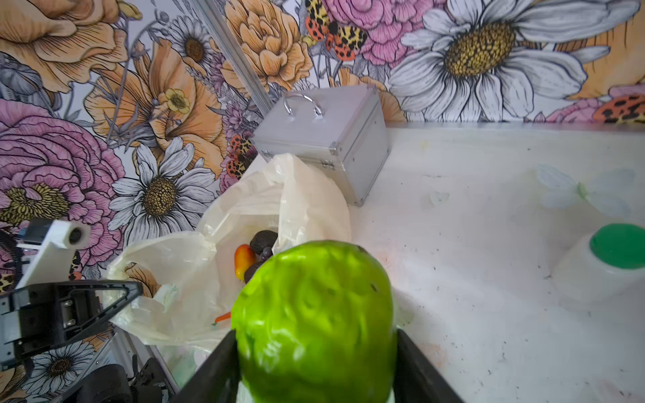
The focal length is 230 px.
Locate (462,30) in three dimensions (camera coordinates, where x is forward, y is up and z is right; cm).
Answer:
(39.0, 29.6, 25.2)

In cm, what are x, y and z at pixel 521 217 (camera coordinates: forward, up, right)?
(35.4, -0.6, 32.4)

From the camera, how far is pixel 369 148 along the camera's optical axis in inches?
17.93

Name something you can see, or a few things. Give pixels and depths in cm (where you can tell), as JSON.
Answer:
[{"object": "green cap", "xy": [617, 248]}, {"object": "bumpy lime-green ball", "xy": [314, 314], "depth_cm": 7.5}]

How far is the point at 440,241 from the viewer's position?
385mm

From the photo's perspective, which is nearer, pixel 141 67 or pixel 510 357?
pixel 510 357

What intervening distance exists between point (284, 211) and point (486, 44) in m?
0.440

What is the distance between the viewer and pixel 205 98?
0.680 metres

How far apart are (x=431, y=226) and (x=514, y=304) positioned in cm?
14.9

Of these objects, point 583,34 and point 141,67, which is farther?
point 141,67

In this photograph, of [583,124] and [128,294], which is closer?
[128,294]

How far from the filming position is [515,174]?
0.391 metres

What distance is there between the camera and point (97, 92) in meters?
0.508

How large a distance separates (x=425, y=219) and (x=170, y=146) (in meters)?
0.678

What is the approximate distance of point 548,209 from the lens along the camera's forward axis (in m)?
0.345

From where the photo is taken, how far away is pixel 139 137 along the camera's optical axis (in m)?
0.582

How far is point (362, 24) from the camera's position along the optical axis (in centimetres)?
46.5

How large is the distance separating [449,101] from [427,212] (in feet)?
0.836
